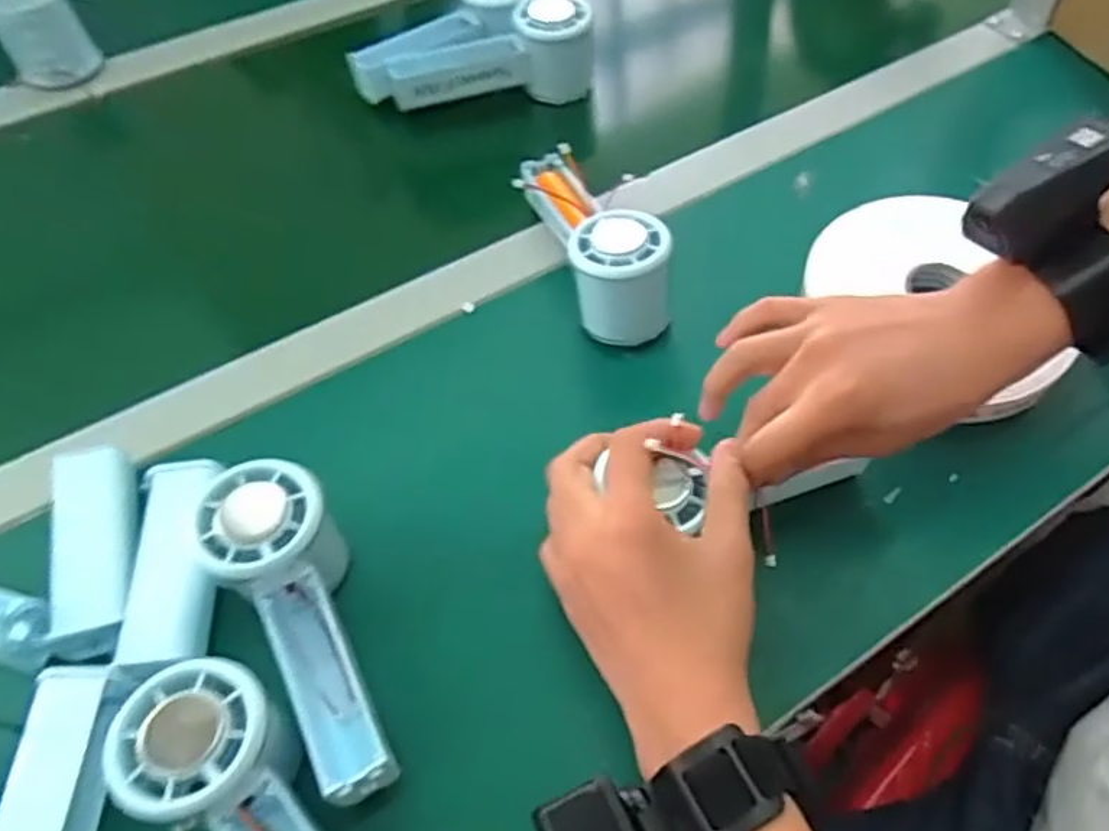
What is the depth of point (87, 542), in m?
0.38
